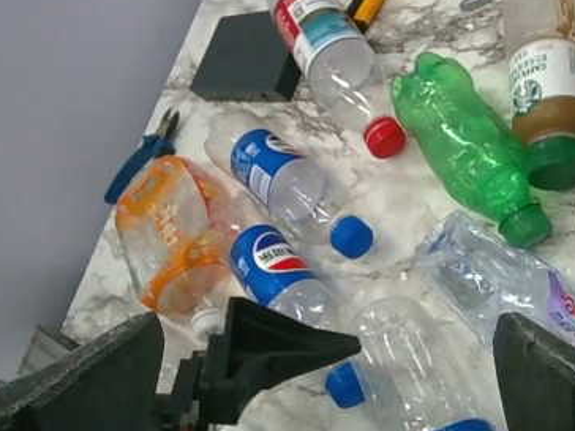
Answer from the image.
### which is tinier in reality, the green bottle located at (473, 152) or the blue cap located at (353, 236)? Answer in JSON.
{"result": "blue cap"}

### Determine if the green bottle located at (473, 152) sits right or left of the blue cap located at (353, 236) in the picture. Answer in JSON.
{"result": "right"}

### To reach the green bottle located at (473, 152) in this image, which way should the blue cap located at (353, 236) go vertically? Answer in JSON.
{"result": "up"}

